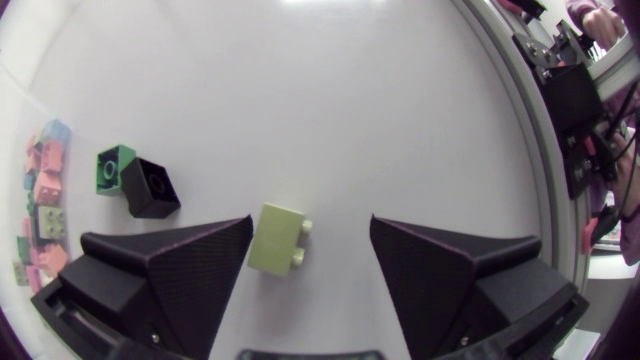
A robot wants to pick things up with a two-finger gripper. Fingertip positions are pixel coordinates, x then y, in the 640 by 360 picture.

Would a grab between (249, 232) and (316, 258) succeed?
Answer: Yes

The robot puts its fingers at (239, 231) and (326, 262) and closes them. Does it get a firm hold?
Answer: Yes

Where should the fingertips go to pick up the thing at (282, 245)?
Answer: [[245, 224], [326, 248]]

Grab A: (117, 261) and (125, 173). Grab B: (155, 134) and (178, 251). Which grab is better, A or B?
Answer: B

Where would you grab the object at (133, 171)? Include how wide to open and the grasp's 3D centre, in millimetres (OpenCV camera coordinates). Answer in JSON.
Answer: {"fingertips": [[135, 225], [179, 157]], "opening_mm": 60, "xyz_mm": [-103, 20, 124]}

